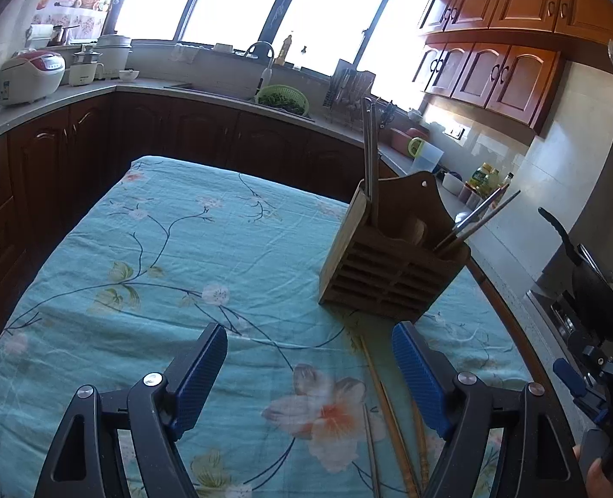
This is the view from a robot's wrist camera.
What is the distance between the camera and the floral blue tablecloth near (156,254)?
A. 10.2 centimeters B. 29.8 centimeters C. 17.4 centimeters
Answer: B
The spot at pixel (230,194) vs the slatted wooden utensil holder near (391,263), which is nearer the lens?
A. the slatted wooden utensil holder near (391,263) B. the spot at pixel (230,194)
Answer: A
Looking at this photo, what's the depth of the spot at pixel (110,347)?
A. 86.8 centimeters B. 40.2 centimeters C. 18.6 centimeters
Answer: C
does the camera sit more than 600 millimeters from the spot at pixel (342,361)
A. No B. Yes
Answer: A
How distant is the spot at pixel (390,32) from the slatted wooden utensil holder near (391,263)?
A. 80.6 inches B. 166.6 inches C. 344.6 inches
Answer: A
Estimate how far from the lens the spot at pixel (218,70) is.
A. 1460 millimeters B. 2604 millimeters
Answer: A
